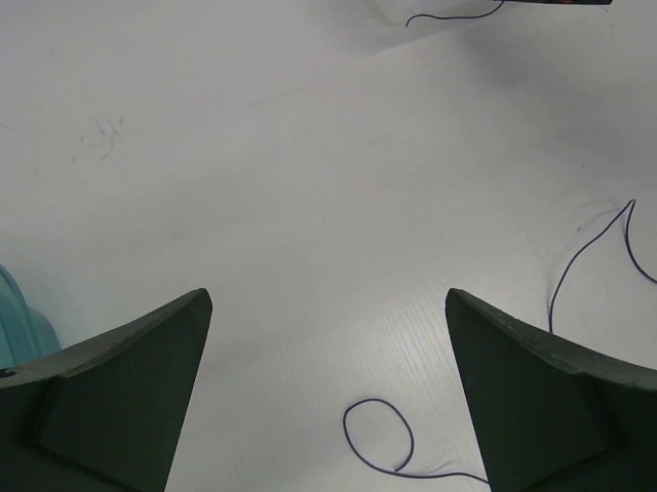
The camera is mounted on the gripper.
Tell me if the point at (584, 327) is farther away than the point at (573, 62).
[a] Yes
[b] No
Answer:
b
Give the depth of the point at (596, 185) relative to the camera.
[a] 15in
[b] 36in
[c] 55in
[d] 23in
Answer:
a
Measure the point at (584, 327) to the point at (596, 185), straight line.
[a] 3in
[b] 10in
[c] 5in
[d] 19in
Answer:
c
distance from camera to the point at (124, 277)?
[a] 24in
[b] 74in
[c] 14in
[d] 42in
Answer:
c
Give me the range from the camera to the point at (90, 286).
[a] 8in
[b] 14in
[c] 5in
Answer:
b
